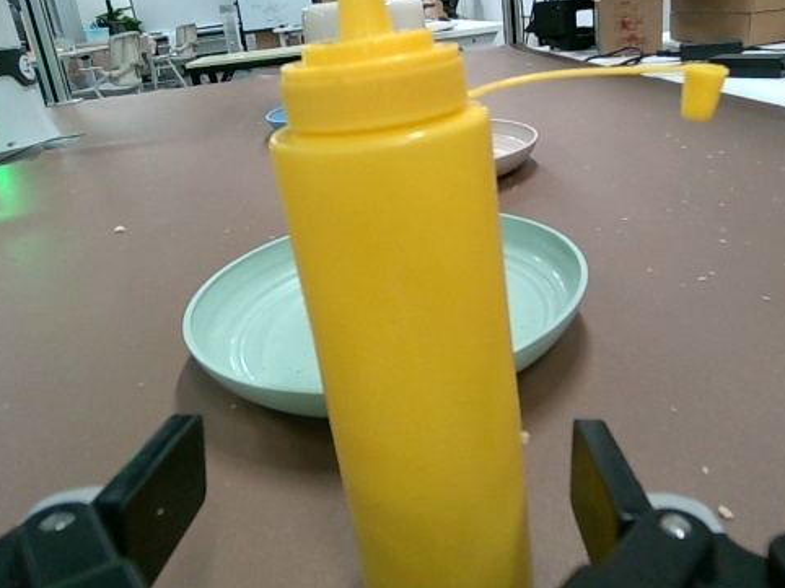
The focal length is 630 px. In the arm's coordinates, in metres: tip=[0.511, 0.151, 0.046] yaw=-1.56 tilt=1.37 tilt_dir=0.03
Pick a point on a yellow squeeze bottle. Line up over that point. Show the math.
Yellow squeeze bottle: at (383, 152)
Spot straight below the gripper: (419, 584)
Error right in the picture ≈ 0.011 m (measured parallel to the ground, though from here the point appears left of the landing spot)
Error up in the picture ≈ -0.026 m (measured parallel to the ground, though from here the point appears above the landing spot)
Picture right, in the arm's axes = (cos(yaw), sin(yaw)) = (cos(-1.56), sin(-1.56)) = (0.011, -1.000)
Picture up, in the arm's axes = (-sin(yaw), cos(yaw)) = (1.000, 0.011)
Move = error right · picture right + error up · picture up = 0.011 · (0.011, -1.000) + (-0.026) · (1.000, 0.011) = (-0.026, -0.011) m
New position = tip + move = (0.511, 0.151) + (-0.026, -0.011) = (0.485, 0.140) m
Distance to move = √((-0.026)² + (-0.011)²) = 0.028 m
Lined up to begin with (within 0.02 m)? 0.028 ≥ 0.02, so no
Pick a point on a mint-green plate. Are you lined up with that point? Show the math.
Mint-green plate: at (245, 326)
Spot straight below the gripper: (419, 584)
Error right in the picture ≈ -0.089 m
Error up in the picture ≈ 0.148 m
Picture right, in the arm's axes = (cos(yaw), sin(yaw)) = (cos(-1.56), sin(-1.56)) = (0.011, -1.000)
Picture up, in the arm's axes = (-sin(yaw), cos(yaw)) = (1.000, 0.011)
Move = error right · picture right + error up · picture up = -0.089 · (0.011, -1.000) + 0.148 · (1.000, 0.011) = (0.147, 0.091) m
New position = tip + move = (0.511, 0.151) + (0.147, 0.091) = (0.658, 0.242) m
Distance to move = √(0.147² + 0.091²) = 0.173 m
Lined up (within 0.02 m)? 0.173 ≥ 0.02, so no
